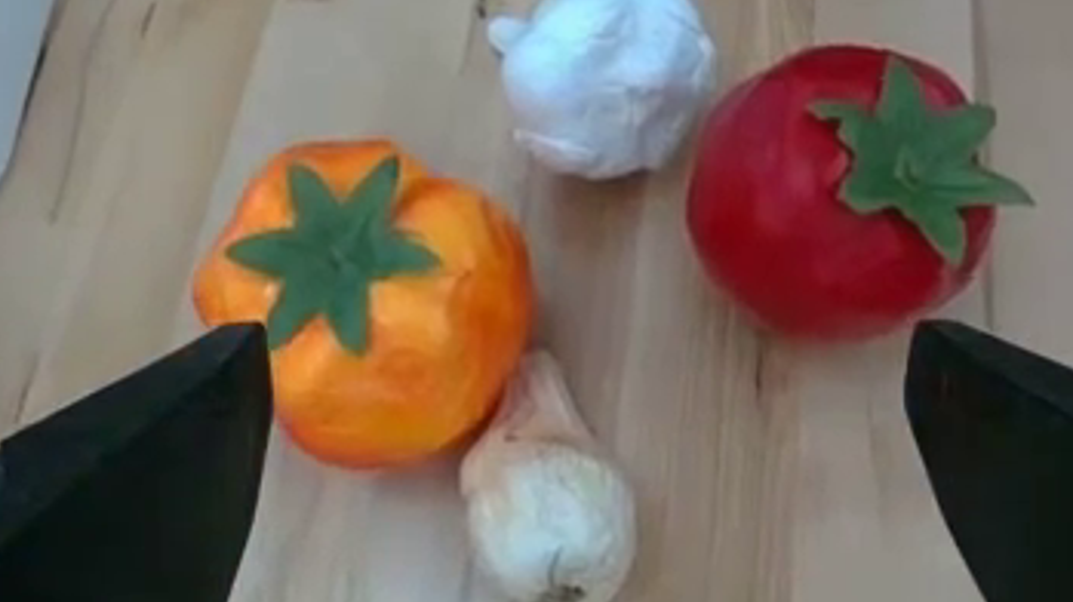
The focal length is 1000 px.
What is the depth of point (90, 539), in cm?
7.0
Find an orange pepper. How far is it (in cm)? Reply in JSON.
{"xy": [367, 302], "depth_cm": 21.5}
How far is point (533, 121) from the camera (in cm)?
25.2
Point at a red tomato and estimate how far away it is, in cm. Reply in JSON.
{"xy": [843, 191], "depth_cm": 20.1}
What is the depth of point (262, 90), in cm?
32.1
